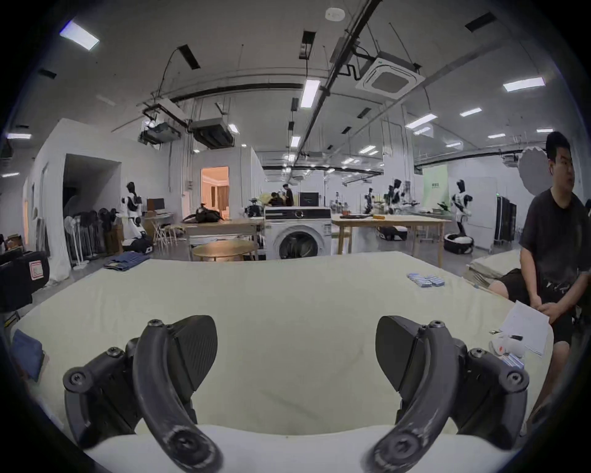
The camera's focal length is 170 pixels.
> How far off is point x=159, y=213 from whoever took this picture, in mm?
Approximately 4268 mm.
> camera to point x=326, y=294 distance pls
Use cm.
Maybe 58.8 cm.
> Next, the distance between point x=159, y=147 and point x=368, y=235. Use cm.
Somewhere around 796.2 cm.
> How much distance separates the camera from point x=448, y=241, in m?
Around 2.744 m.
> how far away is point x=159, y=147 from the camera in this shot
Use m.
Approximately 4.512 m.
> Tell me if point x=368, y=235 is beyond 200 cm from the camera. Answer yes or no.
Yes.
